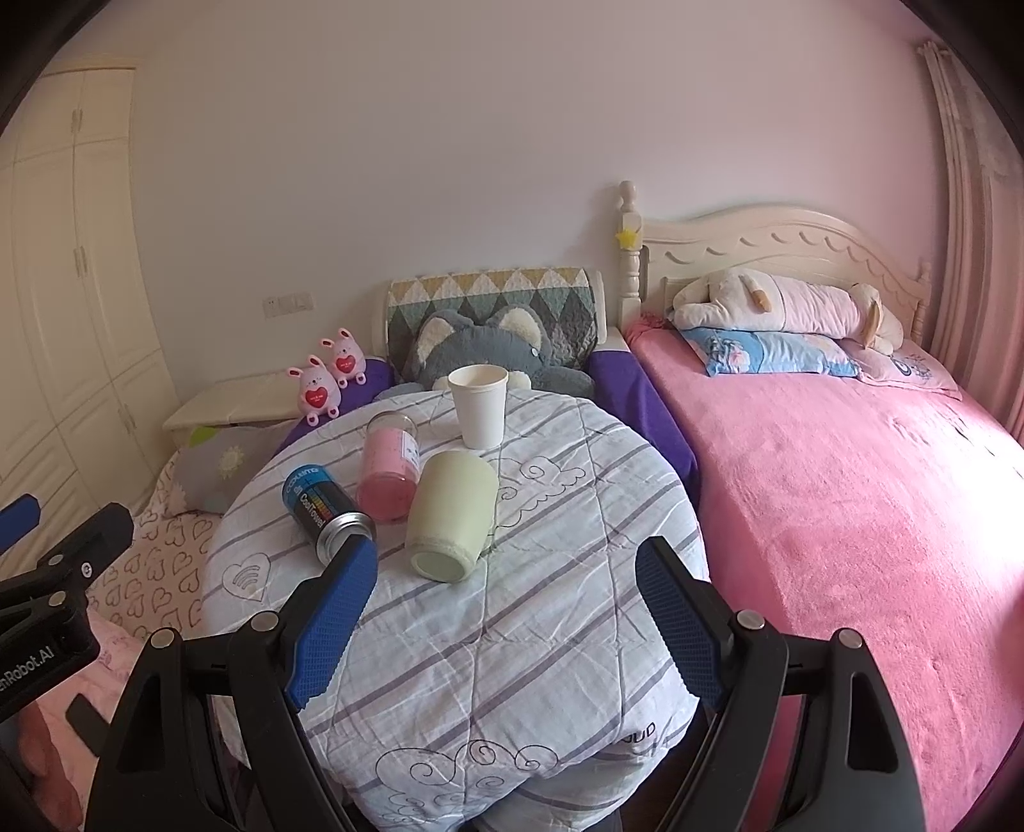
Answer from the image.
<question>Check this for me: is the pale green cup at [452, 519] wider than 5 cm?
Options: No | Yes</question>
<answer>Yes</answer>
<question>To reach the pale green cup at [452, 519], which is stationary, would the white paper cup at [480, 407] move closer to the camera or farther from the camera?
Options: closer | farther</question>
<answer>closer</answer>
